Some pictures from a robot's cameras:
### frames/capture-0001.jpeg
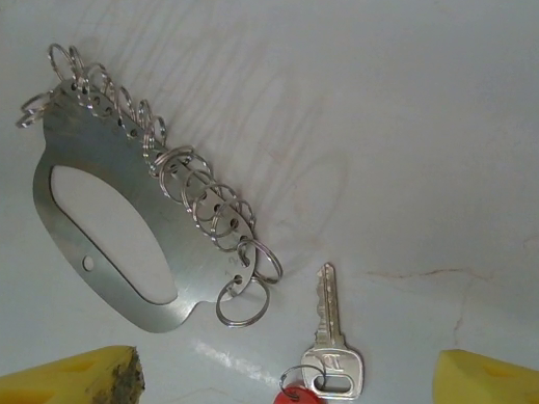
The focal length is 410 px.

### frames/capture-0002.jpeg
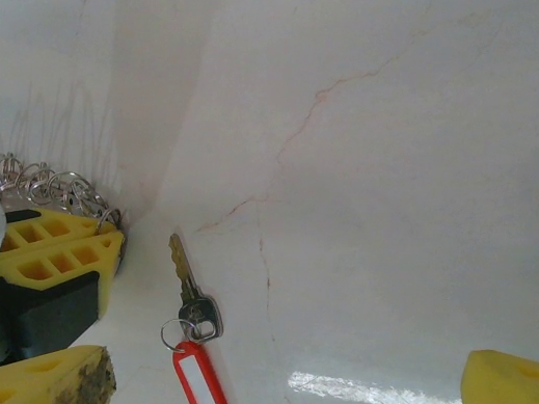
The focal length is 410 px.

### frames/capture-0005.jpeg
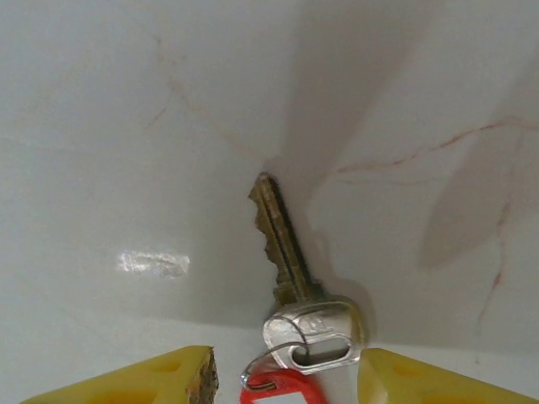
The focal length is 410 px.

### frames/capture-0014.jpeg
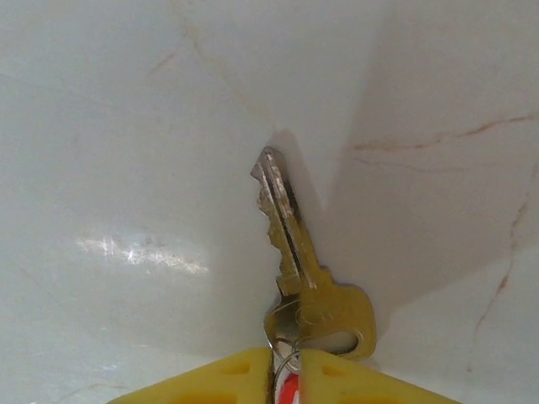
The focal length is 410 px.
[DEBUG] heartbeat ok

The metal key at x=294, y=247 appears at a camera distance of 3 inches.
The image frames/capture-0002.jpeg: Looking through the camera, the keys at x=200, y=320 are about 7 inches away.
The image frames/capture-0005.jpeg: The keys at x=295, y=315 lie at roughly 4 inches from the camera.
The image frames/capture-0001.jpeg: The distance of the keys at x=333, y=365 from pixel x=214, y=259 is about 3 inches.
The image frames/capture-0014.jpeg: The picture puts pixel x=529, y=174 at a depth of 3 inches.
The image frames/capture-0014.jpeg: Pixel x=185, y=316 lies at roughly 4 inches from the camera.
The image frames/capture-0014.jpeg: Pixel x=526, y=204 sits 3 inches from the camera.
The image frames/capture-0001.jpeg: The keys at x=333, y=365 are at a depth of 6 inches.
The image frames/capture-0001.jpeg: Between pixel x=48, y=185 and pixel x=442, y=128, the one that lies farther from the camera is pixel x=48, y=185.
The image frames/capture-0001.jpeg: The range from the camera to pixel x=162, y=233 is 8 inches.
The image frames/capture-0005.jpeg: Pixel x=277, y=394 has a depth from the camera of 4 inches.
